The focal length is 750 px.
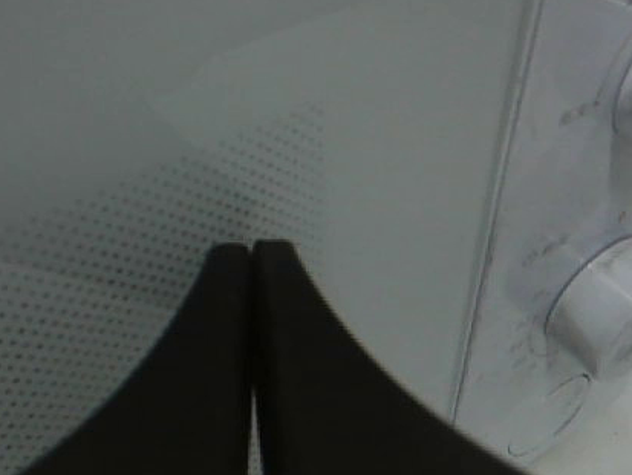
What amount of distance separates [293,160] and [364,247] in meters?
0.03

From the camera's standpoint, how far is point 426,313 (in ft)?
0.57

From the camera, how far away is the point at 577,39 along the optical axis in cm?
14.5

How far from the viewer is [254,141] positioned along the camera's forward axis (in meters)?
0.11

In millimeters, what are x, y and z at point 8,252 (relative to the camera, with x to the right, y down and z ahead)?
(-40, 2, 97)

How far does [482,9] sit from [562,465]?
21.9 centimetres

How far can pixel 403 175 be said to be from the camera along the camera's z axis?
5.57 inches

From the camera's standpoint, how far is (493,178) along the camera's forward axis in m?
0.16

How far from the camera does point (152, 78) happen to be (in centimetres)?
9.6

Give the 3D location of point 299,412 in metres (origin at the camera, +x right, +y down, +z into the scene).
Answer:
(-0.002, 0.017, 0.075)

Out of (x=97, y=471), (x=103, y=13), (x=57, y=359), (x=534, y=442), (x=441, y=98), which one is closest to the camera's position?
(x=97, y=471)

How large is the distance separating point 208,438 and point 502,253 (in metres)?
0.12

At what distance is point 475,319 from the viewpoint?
0.19m

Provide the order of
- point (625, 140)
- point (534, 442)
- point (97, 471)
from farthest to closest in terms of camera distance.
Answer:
1. point (534, 442)
2. point (625, 140)
3. point (97, 471)

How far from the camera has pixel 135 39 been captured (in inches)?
3.58

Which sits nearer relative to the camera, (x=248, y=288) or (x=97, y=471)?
(x=97, y=471)

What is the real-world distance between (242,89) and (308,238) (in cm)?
3.7

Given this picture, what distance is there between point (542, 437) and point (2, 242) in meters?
0.21

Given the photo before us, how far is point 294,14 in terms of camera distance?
10.4 centimetres

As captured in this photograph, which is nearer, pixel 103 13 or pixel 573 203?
pixel 103 13

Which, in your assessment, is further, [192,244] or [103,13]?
[192,244]

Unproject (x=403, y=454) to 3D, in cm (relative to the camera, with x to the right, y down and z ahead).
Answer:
(0.7, 1.8, 6.7)
